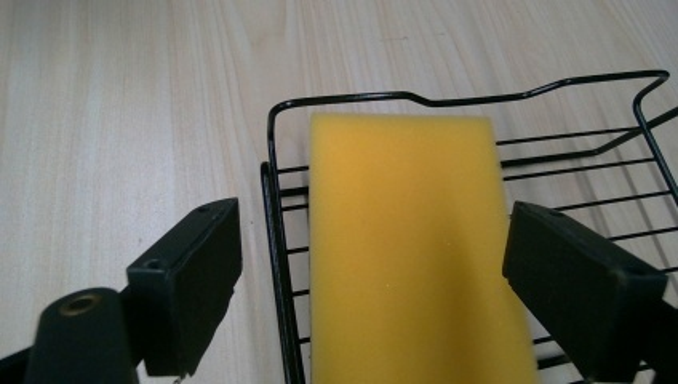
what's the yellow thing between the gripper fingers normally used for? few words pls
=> Washing and wiping surfaces
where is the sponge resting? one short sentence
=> The sponge is resting in a black wire rack.
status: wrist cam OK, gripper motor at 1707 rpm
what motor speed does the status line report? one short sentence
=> The gripper motor is reported at 1707 rpm.
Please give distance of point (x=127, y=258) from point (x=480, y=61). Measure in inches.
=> They're about 9 inches apart.
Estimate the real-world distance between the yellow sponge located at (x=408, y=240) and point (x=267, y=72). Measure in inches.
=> 6 inches
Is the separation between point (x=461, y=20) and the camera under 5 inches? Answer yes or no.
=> no
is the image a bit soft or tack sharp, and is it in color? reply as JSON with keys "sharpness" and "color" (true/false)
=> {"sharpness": "a bit soft", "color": true}
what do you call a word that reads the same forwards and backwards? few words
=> A palindrome
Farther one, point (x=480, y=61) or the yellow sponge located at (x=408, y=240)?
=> Point (x=480, y=61) is deeper.
